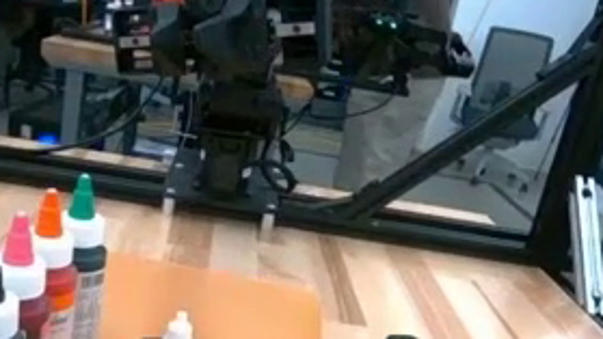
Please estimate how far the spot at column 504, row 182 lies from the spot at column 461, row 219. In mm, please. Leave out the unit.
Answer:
2625
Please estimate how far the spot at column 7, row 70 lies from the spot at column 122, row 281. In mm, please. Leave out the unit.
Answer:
3729
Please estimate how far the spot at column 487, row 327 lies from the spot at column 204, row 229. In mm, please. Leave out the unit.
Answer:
288
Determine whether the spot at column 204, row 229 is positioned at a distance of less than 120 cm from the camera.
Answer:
Yes
